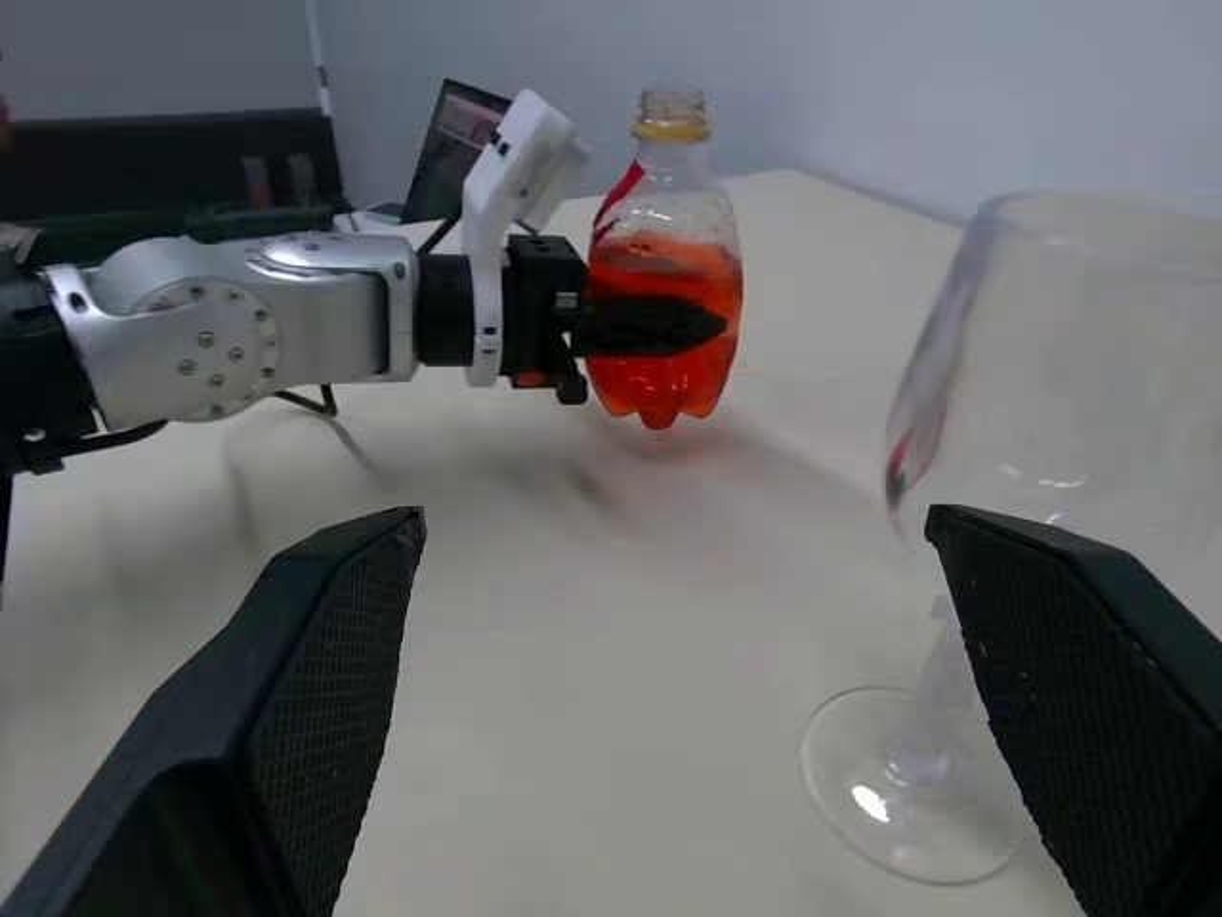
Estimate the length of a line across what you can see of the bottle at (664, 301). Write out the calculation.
Actual size ~ 15.4 cm
Opposite edges: (664, 88), (664, 426)
Size in pixels = 426 - 88 = 338 px
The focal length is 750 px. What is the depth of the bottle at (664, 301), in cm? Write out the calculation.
Distance from the camera = focal length * actual size / size in pixels = 750 * 15.4 / 338 = 34.2 cm
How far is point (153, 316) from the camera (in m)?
0.258
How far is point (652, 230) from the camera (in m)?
0.325
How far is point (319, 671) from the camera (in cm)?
6.8
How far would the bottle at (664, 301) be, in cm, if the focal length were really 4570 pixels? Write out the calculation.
Distance from the camera = focal length * actual size / size in pixels = 4570 * 15.4 / 338 = 208.2 cm
